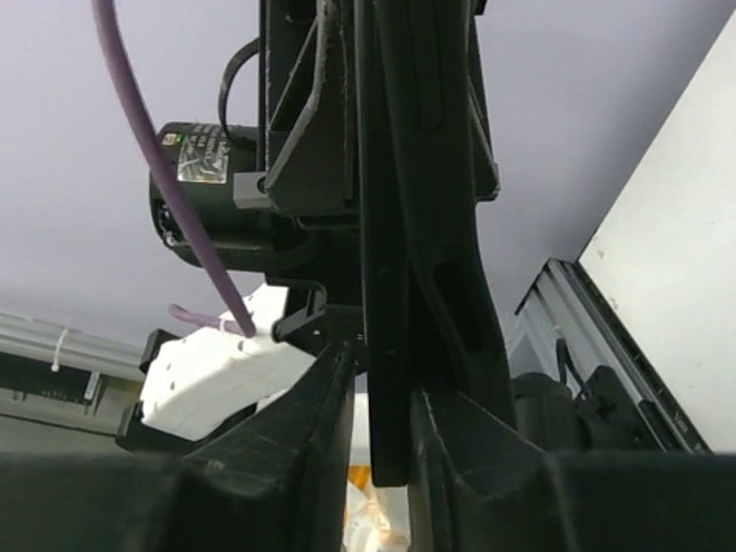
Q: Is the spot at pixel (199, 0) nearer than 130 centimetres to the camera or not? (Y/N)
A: Y
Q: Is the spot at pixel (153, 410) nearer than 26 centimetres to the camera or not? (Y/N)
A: N
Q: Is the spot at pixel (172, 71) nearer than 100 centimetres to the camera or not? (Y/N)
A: Y
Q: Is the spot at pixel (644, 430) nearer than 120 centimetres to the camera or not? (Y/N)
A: Y
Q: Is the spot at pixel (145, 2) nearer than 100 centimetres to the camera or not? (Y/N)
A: Y
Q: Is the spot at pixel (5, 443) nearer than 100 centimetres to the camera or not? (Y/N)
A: N
